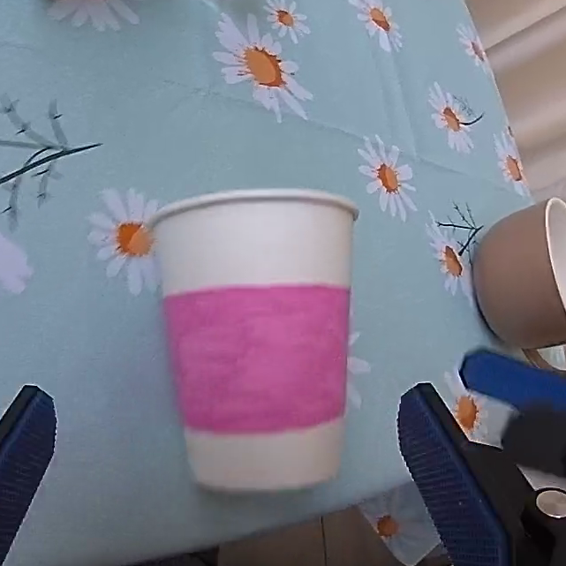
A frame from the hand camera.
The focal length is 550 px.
> How wide is the pink-banded paper cup at pixel [254, 269] where the fingers would close on it? Reply in plain English.
Edge to edge, the pink-banded paper cup at pixel [254, 269] spans 58 millimetres.
> How far is the pink-banded paper cup at pixel [254, 269] from where the picture was taken? Reply in plain English.
The photo places the pink-banded paper cup at pixel [254, 269] at a depth of 158 millimetres.
